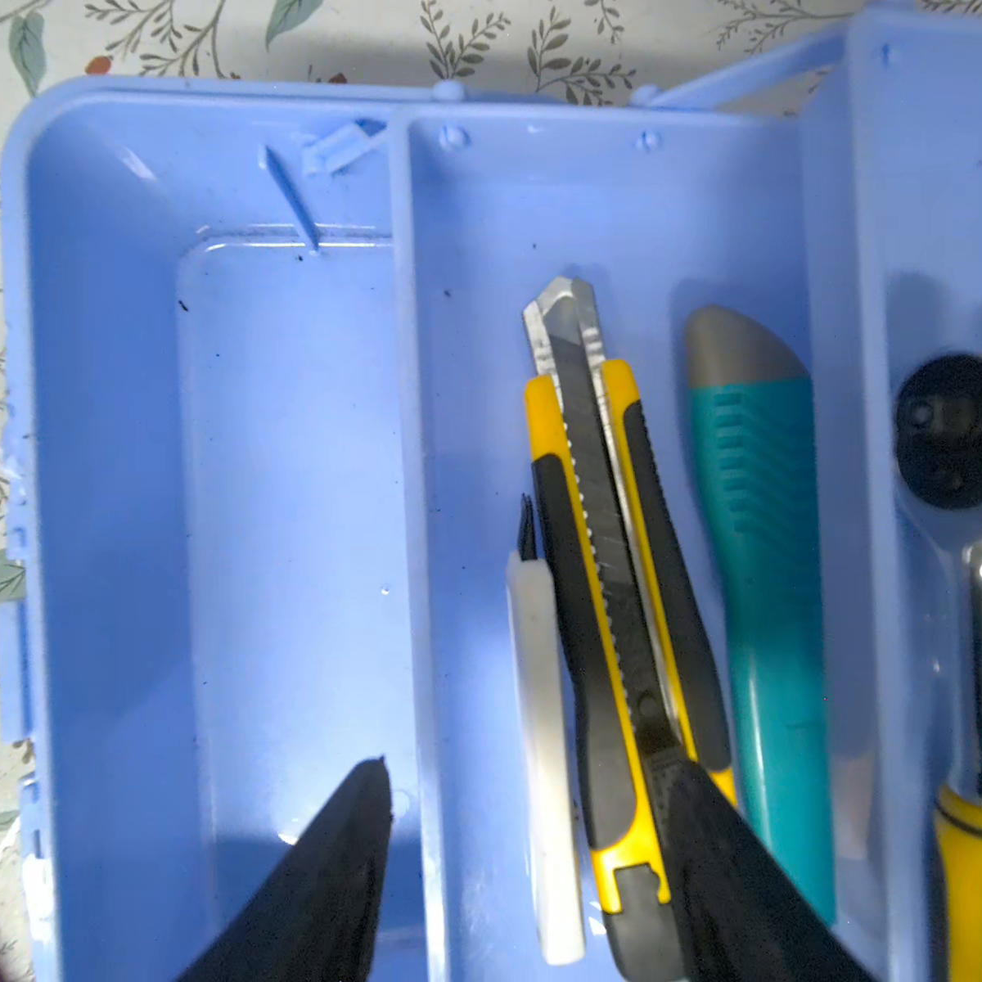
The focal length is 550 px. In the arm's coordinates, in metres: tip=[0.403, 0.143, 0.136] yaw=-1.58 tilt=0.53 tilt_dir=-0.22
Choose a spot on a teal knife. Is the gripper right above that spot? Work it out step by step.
Teal knife: at (761, 545)
Spot straight below the gripper: (503, 697)
Error right in the picture ≈ 0.065 m
Error up in the picture ≈ 0.037 m
Picture right, in the arm's axes = (cos(yaw), sin(yaw)) = (cos(-1.58), sin(-1.58)) = (-0.009, -1.000)
Picture up, in the arm's axes = (-sin(yaw), cos(yaw)) = (1.000, -0.009)
Move = error right × picture right + error up × picture up = 0.065 × (-0.009, -1.000) + 0.037 × (1.000, -0.009) = (0.036, -0.065) m
Goal = tip + move = (0.403, 0.143) + (0.036, -0.065) = (0.439, 0.078) m
Distance to move = √(0.036² + (-0.065)²) = 0.074 m
Lined up (within 0.02 m)? 0.074 ≥ 0.02, so no
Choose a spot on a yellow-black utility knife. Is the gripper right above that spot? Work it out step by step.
Yellow-black utility knife: at (611, 596)
Spot straight below the gripper: (503, 697)
Error right in the picture ≈ 0.026 m
Error up in the picture ≈ 0.025 m
Picture right, in the arm's axes = (cos(yaw), sin(yaw)) = (cos(-1.58), sin(-1.58)) = (-0.009, -1.000)
Picture up, in the arm's axes = (-sin(yaw), cos(yaw)) = (1.000, -0.009)
Move = error right × picture right + error up × picture up = 0.026 × (-0.009, -1.000) + 0.025 × (1.000, -0.009) = (0.025, -0.026) m
Goal = tip + move = (0.403, 0.143) + (0.025, -0.026) = (0.428, 0.117) m
Distance to move = √(0.025² + (-0.026)²) = 0.036 m
Lined up (within 0.02 m)? 0.036 ≥ 0.02, so no
